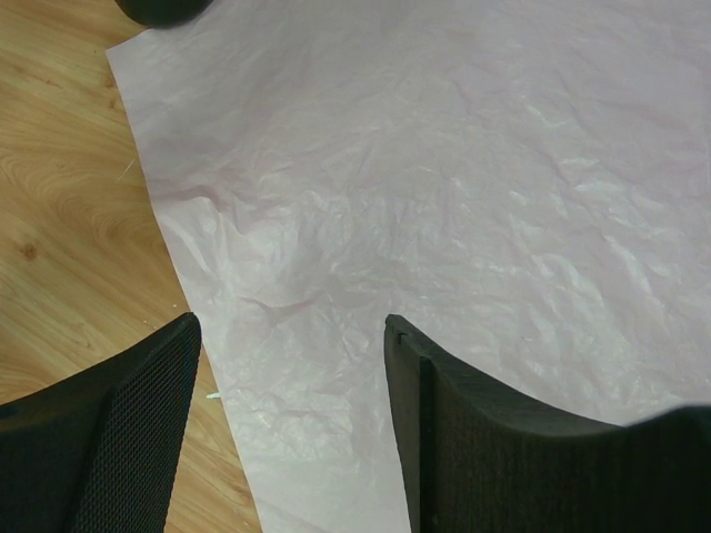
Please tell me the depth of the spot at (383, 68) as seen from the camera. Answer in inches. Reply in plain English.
The depth of the spot at (383, 68) is 13.9 in.
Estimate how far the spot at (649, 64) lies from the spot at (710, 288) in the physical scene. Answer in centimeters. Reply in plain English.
Taking depth into account, the spot at (710, 288) and the spot at (649, 64) are 15.0 cm apart.
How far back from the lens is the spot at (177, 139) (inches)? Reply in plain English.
The camera sees the spot at (177, 139) at a depth of 14.4 in.
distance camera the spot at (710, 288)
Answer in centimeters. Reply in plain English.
Seen from the camera, the spot at (710, 288) lies at a depth of 29.1 cm.
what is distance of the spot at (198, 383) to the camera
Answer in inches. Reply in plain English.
In camera coordinates, the spot at (198, 383) has a depth of 12.7 in.
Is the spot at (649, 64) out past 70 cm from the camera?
No.
